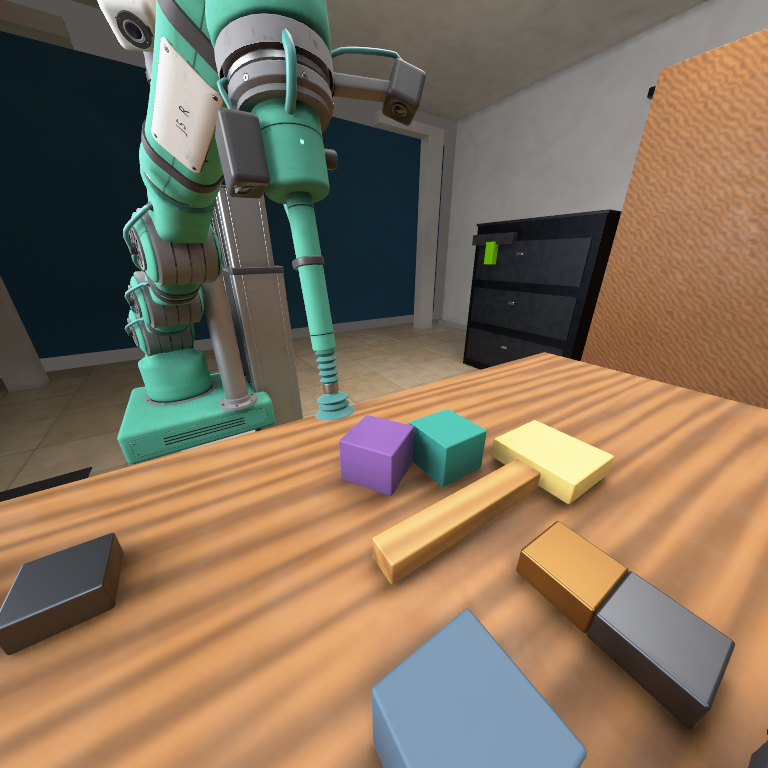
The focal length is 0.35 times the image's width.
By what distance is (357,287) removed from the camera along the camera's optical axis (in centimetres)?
488.4

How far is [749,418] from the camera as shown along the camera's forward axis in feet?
1.454

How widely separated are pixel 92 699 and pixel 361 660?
0.144m

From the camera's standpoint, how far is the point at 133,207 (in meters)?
3.181

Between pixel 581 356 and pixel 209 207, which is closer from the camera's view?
pixel 209 207

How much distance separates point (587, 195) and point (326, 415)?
3.840m

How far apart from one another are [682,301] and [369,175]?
426.9 centimetres

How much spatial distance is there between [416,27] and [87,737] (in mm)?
3708

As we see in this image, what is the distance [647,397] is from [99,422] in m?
2.740

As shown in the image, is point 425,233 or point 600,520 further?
point 425,233

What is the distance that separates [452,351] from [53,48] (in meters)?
4.550

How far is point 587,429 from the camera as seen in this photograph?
16.29 inches

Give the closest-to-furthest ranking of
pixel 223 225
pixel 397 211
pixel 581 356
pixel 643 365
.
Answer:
pixel 223 225 < pixel 643 365 < pixel 581 356 < pixel 397 211

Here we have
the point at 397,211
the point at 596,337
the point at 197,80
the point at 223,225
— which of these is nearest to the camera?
the point at 197,80

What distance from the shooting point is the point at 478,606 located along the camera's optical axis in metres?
0.203

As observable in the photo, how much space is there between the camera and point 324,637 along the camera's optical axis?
18.7cm

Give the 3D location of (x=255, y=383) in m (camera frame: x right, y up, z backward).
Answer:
(-0.353, 0.001, -0.819)

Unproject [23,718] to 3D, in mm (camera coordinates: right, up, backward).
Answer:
(-186, -172, -154)

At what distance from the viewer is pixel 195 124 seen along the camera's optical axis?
265 mm

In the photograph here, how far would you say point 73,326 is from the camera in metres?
3.230

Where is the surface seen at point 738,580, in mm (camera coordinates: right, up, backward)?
(262, -145, -220)

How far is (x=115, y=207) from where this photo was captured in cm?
310.9

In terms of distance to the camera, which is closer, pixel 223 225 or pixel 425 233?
pixel 223 225
